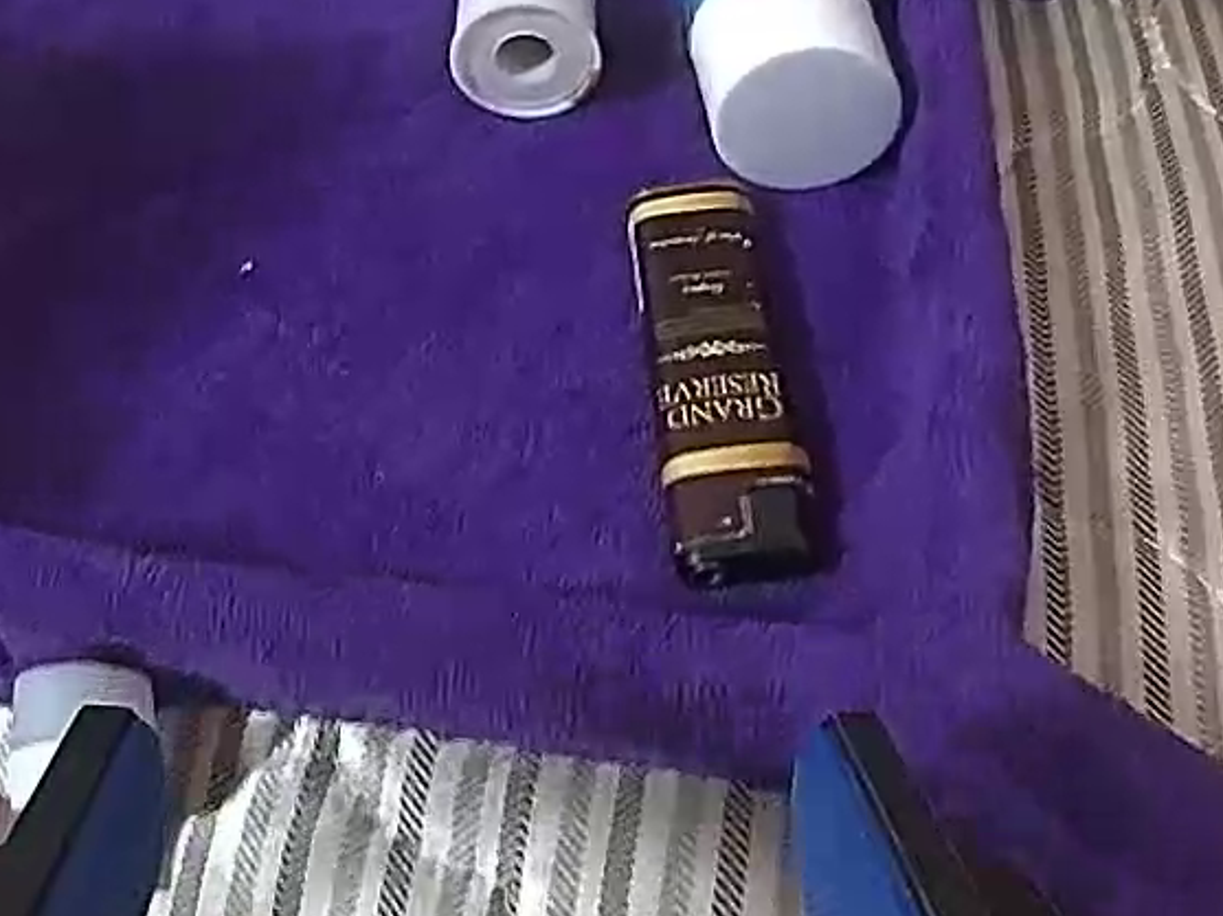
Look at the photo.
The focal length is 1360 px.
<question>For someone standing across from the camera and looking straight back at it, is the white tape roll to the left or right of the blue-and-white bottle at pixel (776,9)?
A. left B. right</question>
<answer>B. right</answer>
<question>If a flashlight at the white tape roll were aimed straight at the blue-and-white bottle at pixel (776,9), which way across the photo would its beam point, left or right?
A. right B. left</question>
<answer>A. right</answer>
